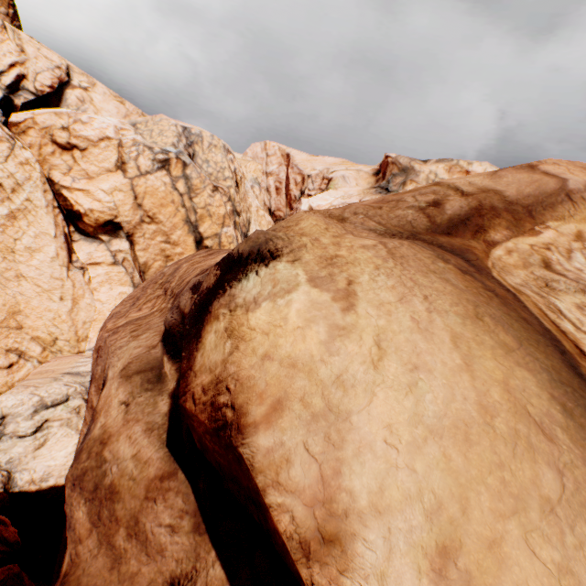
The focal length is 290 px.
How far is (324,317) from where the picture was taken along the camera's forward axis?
85.4 inches

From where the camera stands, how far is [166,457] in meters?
3.95

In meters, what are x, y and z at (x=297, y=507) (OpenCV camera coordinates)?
(0.02, 1.06, 1.45)

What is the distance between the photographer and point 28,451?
1373 cm

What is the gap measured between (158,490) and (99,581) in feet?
3.50

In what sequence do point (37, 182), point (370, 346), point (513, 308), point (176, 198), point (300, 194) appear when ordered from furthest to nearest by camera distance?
1. point (300, 194)
2. point (176, 198)
3. point (37, 182)
4. point (513, 308)
5. point (370, 346)

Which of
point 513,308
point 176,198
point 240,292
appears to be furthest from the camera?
point 176,198

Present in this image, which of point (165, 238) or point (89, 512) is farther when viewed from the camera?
point (165, 238)

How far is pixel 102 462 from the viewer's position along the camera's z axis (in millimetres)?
4129

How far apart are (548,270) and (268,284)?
392 centimetres

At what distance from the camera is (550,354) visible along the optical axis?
2248 mm

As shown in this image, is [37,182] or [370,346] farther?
[37,182]

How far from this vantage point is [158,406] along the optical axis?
4812mm

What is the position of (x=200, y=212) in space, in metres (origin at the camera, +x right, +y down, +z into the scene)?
(-9.38, -8.16, 29.86)

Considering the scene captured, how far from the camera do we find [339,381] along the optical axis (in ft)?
5.91

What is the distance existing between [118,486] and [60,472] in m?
14.9

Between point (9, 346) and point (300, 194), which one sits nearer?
point (9, 346)

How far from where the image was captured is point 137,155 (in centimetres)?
2578

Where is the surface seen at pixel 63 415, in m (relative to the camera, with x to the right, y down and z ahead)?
(-11.61, 6.19, 14.83)

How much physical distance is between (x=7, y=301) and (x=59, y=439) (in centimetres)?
924

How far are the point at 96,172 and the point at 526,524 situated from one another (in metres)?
30.7

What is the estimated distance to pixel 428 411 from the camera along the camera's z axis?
169 cm

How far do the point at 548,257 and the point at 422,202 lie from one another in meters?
2.04
